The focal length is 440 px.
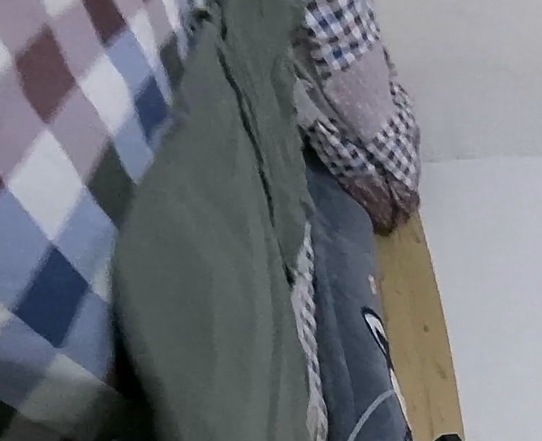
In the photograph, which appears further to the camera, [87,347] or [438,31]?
[438,31]

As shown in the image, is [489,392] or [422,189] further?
[422,189]

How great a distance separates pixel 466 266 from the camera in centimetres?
146.6

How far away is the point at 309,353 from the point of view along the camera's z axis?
87.1 centimetres

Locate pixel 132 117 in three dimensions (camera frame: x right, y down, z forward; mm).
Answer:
(-55, -44, 171)

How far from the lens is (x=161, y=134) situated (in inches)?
7.78

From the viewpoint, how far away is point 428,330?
1.272m

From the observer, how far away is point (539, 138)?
1.687 m

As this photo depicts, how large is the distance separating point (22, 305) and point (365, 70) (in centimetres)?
105.7

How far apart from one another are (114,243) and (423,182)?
176.1cm

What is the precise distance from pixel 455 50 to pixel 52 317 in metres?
1.635

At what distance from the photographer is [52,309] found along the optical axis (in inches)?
4.85

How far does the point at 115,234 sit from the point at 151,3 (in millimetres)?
118

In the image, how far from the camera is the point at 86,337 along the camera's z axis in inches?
5.44

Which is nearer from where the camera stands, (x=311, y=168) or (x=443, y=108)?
(x=311, y=168)

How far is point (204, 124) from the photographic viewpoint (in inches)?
10.33

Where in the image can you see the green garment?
(210,326)

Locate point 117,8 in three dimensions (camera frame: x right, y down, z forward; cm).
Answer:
(-6.1, -9.1, 16.1)
